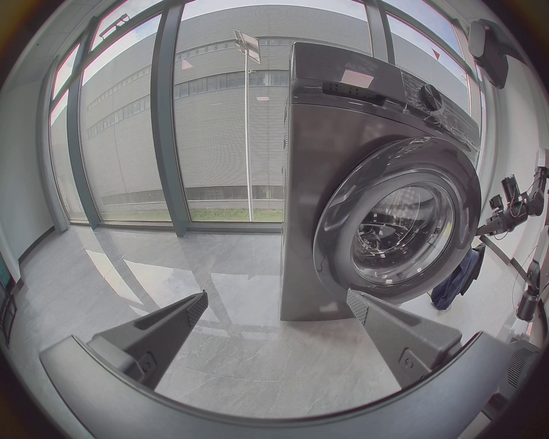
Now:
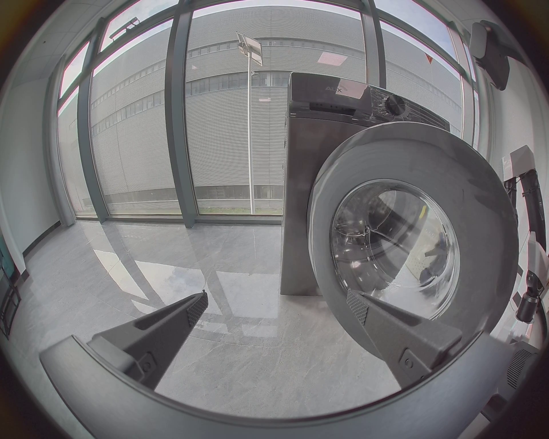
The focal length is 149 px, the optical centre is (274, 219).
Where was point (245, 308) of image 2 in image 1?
[241, 335]
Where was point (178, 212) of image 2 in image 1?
[169, 219]
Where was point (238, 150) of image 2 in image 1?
[235, 150]
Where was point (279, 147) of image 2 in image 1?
[279, 147]
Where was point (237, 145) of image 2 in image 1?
[235, 145]
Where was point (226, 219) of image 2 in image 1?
[221, 227]
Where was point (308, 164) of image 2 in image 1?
[319, 173]
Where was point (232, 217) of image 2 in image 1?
[228, 224]
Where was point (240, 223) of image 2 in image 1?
[236, 231]
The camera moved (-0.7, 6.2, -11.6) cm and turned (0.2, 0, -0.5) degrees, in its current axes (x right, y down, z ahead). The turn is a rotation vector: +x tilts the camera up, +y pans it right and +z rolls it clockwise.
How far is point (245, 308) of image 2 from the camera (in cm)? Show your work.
Same point in image 1: (241, 335)
Lens distortion: too large to triangulate
Depth: about 60.5 cm
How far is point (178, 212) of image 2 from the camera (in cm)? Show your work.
Same point in image 1: (169, 219)
Lens distortion: too large to triangulate
Depth: about 126.0 cm
